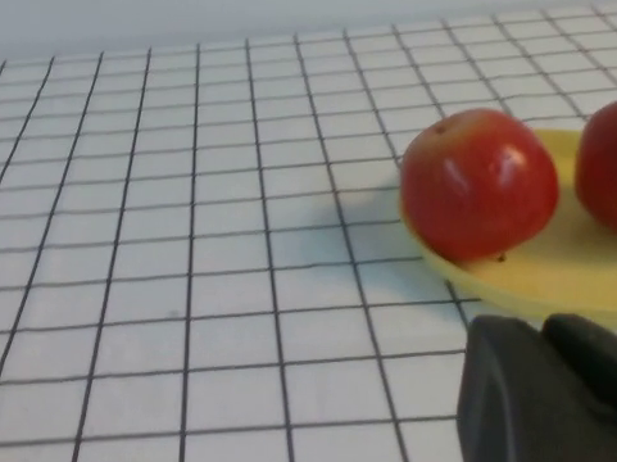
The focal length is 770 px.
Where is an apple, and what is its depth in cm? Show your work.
Pixel: (479, 173)
Endpoints: (409, 220), (543, 147)
Apparent size = √((543 - 409)² + (220 - 147)²) = 153 px
Real size ≈ 7.7 cm
Distance = focal length × real size / apparent size = 770 × 7.7 / 153 = 38.8 cm
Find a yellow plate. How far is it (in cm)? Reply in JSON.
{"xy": [575, 266], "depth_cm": 42.0}
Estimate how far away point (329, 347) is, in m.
0.389
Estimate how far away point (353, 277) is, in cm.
43.4
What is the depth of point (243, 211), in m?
0.501
